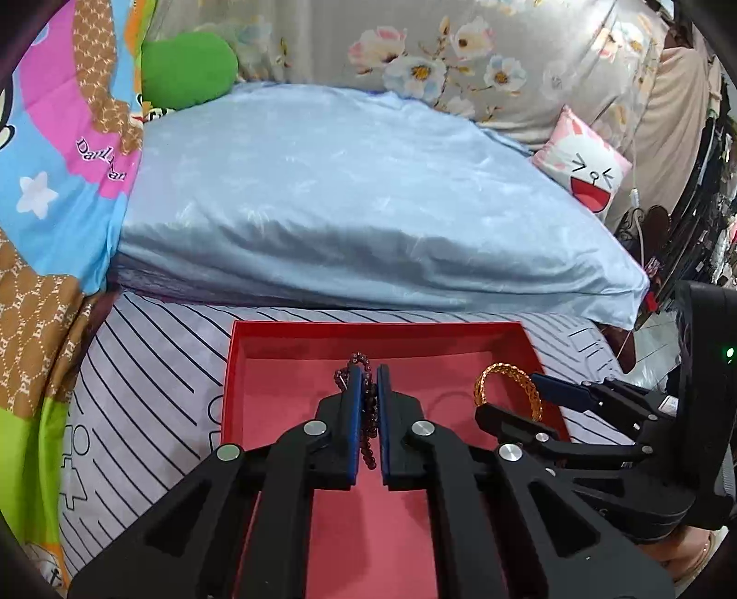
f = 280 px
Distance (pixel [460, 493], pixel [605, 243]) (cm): 85
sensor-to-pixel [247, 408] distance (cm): 18
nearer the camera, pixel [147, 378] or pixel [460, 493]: pixel [460, 493]
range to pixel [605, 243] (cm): 57
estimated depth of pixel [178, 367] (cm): 18
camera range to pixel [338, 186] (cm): 34
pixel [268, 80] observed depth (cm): 70
